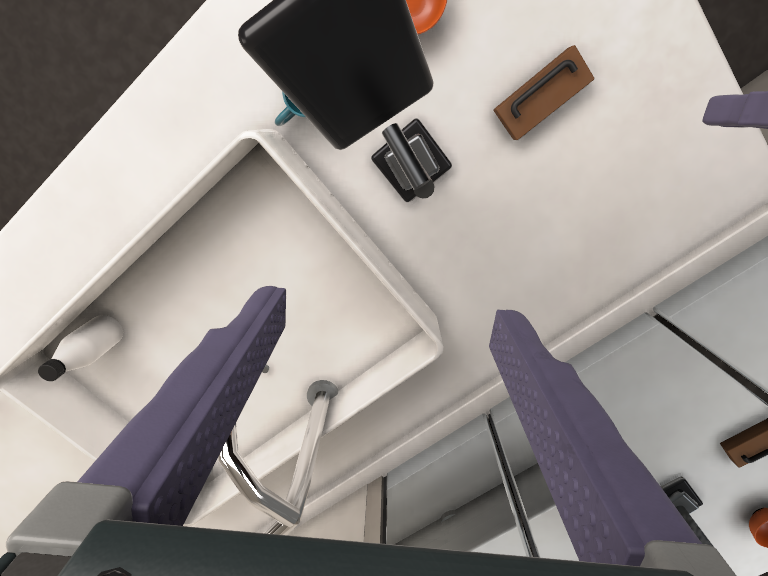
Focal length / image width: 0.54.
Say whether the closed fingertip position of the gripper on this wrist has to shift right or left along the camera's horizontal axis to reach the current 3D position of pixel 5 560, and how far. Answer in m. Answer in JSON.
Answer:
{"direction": "left", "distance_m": 0.054}

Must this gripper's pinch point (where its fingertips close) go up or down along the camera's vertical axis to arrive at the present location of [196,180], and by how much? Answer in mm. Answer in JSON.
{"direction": "up", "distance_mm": 170}

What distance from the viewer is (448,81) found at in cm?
67.8

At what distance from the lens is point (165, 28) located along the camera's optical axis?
142.8 centimetres

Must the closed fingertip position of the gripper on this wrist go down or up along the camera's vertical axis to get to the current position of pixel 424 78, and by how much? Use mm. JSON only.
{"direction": "up", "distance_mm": 209}

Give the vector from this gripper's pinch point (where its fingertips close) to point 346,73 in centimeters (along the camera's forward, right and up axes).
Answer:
(19.0, -3.3, 19.0)

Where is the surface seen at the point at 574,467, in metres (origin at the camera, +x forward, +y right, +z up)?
(0.094, 0.042, -0.039)

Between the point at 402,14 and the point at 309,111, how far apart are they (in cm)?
10.8

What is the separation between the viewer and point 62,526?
63mm

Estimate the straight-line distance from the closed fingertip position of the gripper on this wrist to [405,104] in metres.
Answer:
0.32

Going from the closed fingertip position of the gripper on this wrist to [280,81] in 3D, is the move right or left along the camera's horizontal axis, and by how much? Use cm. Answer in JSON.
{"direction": "left", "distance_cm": 8.3}

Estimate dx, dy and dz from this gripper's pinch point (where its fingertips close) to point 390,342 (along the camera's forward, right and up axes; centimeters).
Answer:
(68.2, 1.1, -9.6)

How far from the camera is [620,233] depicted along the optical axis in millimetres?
763

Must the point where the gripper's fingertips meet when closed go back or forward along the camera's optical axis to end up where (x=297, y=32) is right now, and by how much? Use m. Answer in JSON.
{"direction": "forward", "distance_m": 0.137}

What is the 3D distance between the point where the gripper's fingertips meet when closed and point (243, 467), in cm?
51.4

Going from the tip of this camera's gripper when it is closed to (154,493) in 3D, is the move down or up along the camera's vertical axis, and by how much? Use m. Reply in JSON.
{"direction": "down", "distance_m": 0.024}

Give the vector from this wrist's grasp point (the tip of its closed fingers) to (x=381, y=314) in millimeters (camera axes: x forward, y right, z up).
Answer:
(660, -7, -39)

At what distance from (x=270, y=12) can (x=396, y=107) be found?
15.9 centimetres

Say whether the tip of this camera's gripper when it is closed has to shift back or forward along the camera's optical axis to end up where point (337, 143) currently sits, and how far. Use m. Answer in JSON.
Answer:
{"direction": "forward", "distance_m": 0.267}
